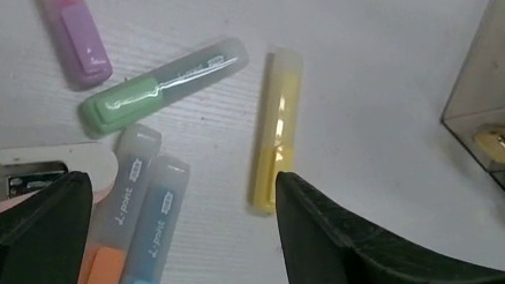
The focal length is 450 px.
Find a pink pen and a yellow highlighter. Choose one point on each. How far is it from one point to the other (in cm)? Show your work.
Pink pen: pixel (67, 12), depth ≈ 25.6 cm
Yellow highlighter: pixel (274, 158), depth ≈ 30.6 cm
Gap in the image plane ≈ 15.3 cm
Depth gap = 30.6 - 25.6 = 5.0 cm
Straight-line distance = √(gap in the image plane² + depth gap²) = √(15.3² + 5.0²) = 16.1 cm
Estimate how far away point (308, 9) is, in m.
0.36
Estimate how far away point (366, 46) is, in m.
0.38
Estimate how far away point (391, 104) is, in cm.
38.5
